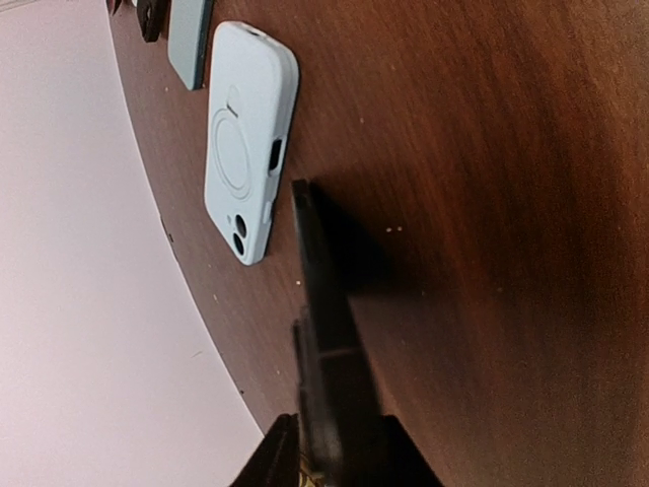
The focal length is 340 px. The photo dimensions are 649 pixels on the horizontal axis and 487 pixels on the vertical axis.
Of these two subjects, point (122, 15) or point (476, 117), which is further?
point (122, 15)

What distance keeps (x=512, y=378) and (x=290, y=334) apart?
0.178 m

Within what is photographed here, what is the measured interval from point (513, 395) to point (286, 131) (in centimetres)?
15.4

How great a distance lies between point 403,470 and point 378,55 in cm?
12.3

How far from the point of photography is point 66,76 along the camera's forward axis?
47.4 centimetres

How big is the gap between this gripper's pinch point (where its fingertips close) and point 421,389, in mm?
77

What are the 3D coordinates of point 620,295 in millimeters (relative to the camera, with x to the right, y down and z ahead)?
(79, 12, 71)

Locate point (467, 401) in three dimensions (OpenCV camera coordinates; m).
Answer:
(0.059, 0.065, 0.132)

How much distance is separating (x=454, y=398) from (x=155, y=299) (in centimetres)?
55.2

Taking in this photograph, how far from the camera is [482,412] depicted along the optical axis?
12.8 centimetres

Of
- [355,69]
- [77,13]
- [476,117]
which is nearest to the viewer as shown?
[476,117]

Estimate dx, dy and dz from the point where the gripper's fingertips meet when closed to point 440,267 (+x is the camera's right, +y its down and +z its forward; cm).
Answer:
(3.8, -4.8, 2.8)

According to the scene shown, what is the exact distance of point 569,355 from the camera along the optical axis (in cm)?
8.9

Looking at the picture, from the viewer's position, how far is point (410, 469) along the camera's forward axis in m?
0.063

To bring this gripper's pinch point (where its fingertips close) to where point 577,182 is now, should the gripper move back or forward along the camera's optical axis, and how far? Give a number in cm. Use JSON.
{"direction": "back", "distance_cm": 2.1}

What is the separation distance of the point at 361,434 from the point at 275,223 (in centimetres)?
15.3

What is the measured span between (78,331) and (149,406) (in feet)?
0.606

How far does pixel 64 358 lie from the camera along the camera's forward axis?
44.7 cm

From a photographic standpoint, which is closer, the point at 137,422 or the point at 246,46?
the point at 246,46

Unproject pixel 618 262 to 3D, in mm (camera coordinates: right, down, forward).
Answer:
(75, 2, 69)

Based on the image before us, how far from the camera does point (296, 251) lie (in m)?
0.199

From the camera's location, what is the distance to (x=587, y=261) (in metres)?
0.076

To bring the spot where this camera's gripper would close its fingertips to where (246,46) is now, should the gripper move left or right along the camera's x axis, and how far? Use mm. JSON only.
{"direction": "left", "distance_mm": 44}

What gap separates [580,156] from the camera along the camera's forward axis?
0.225 feet

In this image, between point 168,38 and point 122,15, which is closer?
point 168,38

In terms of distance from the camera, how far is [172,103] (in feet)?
0.952

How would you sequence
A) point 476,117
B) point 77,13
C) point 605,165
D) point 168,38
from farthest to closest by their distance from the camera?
point 77,13 → point 168,38 → point 476,117 → point 605,165
